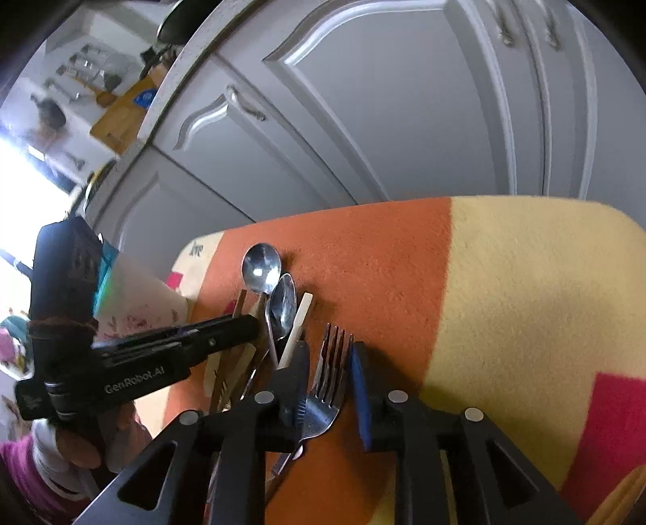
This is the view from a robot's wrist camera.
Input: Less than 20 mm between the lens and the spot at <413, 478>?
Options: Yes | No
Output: No
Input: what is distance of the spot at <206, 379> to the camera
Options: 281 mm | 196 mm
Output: 196 mm
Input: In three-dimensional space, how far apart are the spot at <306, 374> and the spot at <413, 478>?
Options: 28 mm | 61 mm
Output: 61 mm
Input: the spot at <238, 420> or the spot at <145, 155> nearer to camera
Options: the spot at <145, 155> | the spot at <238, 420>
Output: the spot at <238, 420>
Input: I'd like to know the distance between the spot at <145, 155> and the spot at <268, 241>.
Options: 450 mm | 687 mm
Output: 687 mm
